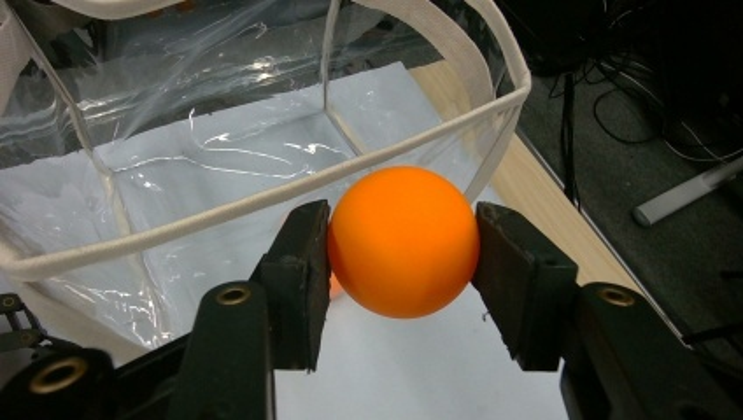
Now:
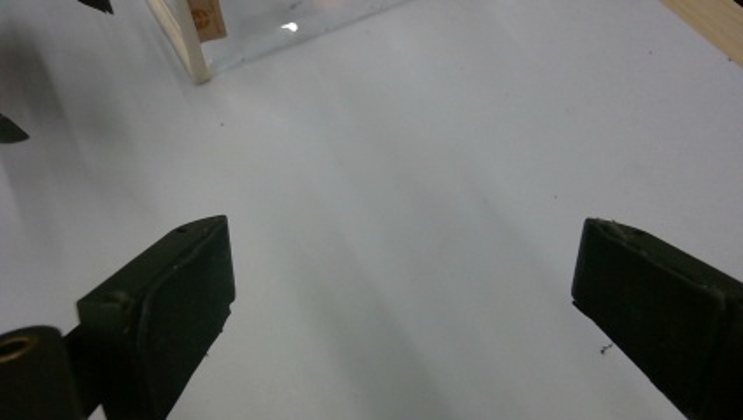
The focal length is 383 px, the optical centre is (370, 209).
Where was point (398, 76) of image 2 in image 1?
[344, 370]
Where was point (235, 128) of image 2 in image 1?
out of view
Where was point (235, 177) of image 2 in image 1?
out of view
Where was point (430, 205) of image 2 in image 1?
out of view
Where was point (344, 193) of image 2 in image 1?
out of view
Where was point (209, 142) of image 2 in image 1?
out of view
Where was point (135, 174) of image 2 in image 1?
out of view
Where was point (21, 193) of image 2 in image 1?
out of view
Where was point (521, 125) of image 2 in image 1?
out of view
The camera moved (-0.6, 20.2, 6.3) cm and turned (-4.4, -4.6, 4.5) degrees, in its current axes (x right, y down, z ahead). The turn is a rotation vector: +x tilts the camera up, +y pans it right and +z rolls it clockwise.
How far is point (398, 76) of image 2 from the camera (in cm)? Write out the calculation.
Same point in image 1: (344, 370)
Lens distortion: small
With the camera's turn undone = (344, 370) rotated by (4.4, 4.6, -4.5) degrees = (386, 337)
Shift in y = 337 - 76 = 261 px
Pixels from centre = 337 - 209 = 128 px
Depth = (focal length * move down - pixels from centre * move ahead) / shift = (383 * 20.2 - 128 * 6.3) / 261 = (7736.6 - 806.4) / 261 = 6930.2 / 261 = 26.6 cm
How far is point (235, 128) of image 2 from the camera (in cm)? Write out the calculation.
Same point in image 1: out of view, so can't triangulate
Estimated depth ~ 23.9 cm
